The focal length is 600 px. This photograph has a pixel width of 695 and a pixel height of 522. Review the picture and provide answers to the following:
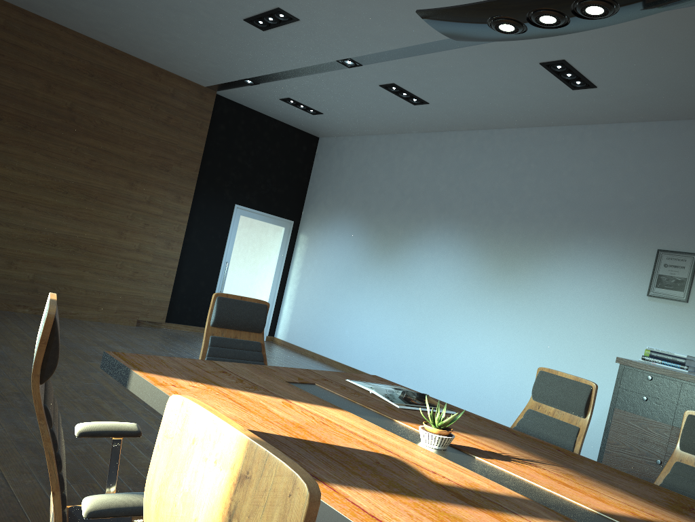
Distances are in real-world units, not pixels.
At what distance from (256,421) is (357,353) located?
6952 millimetres

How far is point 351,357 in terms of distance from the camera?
30.0 ft

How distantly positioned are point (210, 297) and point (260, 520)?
9.23 metres

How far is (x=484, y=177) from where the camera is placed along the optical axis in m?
7.85

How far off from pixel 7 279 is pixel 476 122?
250 inches

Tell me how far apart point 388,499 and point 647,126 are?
6.08 m

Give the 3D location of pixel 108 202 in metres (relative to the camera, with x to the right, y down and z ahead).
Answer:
(-3.33, -1.20, 8.38)

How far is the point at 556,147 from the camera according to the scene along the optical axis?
714 centimetres

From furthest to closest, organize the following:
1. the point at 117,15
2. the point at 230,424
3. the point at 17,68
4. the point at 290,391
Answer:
the point at 17,68 > the point at 117,15 > the point at 290,391 > the point at 230,424

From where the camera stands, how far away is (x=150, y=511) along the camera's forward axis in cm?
98

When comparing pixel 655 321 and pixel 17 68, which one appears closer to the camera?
pixel 655 321

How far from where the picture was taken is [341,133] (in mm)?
9970

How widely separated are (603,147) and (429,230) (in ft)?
8.28

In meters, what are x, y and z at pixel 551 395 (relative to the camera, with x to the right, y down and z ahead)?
(1.17, 0.61, 3.45)

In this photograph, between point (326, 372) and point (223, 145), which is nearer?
point (326, 372)

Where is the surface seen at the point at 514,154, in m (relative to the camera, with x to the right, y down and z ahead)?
(2.10, -1.68, 7.56)

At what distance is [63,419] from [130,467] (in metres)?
0.88

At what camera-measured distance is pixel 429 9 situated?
261cm

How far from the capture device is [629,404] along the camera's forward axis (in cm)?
536

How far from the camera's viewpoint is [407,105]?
7676 mm

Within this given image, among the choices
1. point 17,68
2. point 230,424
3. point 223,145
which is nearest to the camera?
point 230,424

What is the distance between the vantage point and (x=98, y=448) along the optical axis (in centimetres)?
373

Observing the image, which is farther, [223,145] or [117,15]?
[223,145]
